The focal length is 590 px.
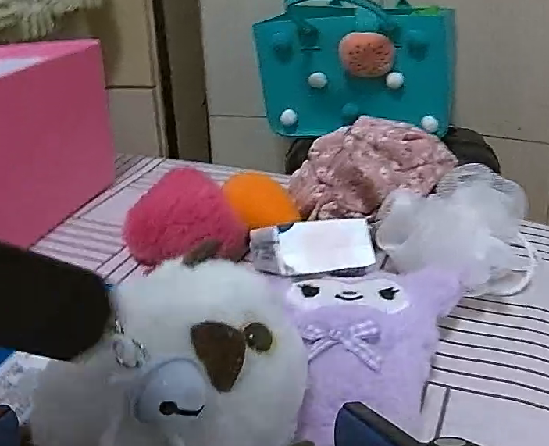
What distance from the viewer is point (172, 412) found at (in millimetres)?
134

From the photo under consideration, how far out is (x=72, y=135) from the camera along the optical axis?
1.192 feet

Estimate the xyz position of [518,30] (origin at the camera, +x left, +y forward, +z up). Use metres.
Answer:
(-0.424, 0.892, 0.329)

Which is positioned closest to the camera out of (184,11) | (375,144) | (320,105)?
(375,144)

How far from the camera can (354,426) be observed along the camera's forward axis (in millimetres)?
131

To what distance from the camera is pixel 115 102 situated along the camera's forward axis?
1.315 metres

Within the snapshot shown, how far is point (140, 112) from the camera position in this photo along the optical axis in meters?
1.302

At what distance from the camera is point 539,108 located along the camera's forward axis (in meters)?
0.934

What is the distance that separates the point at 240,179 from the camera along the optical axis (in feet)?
1.030

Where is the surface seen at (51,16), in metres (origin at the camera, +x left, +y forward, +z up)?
(0.442, 1.082, 0.436)

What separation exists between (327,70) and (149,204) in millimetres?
604

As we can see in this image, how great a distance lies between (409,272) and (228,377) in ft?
0.403

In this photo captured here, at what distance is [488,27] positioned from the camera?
90.7 centimetres

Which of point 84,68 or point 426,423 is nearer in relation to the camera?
point 426,423

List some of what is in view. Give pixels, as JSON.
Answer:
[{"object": "purple plush", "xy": [372, 343]}]

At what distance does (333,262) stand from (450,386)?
0.229 feet

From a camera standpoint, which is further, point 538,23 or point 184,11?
point 184,11

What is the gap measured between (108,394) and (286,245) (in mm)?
106
